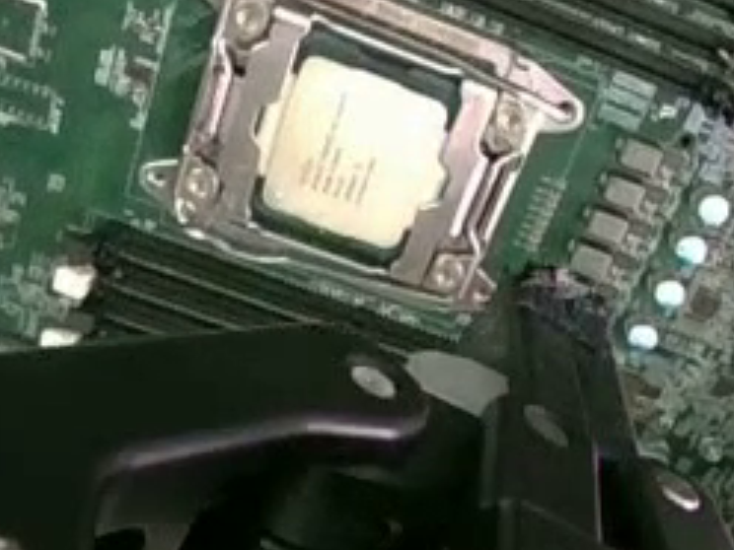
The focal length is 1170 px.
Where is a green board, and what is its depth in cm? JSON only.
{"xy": [45, 60], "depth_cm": 29.8}
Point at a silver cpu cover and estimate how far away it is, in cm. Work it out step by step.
Pixel: (362, 134)
Opposite edges: (306, 261), (401, 3)
Apparent size = √((401 − 306)² + (261 − 3)²) = 275 px
Actual size ≈ 7.2 cm
Depth = focal length × actual size / apparent size = 1170 × 7.2 / 275 = 30.6 cm
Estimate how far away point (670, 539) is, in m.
0.115
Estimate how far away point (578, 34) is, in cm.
28.7
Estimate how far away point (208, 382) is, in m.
0.101
